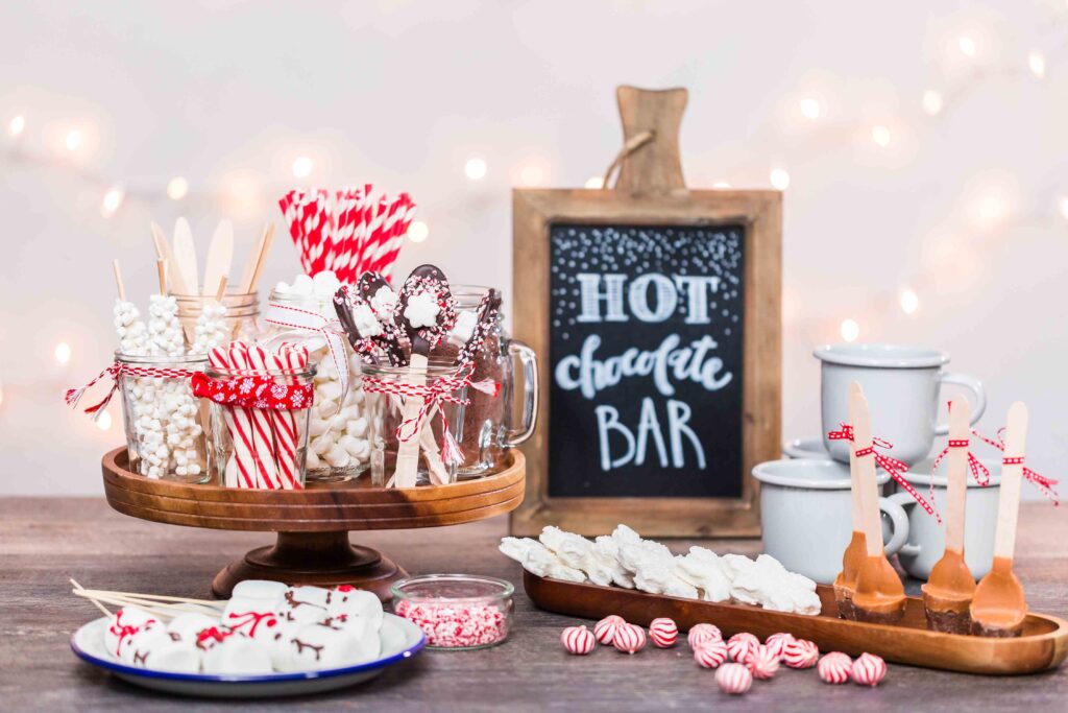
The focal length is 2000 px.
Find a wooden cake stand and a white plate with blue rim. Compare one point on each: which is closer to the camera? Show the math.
Wooden cake stand: at (313, 519), depth ≈ 135.8 cm
White plate with blue rim: at (263, 684), depth ≈ 121.0 cm
Depths: 121.0 < 135.8
Closer to the camera: white plate with blue rim
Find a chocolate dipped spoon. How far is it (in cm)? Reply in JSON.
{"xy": [951, 565], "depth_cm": 131.7}
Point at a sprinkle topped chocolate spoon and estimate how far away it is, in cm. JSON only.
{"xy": [423, 336], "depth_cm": 139.9}
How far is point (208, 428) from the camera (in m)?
1.432
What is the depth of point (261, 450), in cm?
137.6
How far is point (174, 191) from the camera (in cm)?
189.7
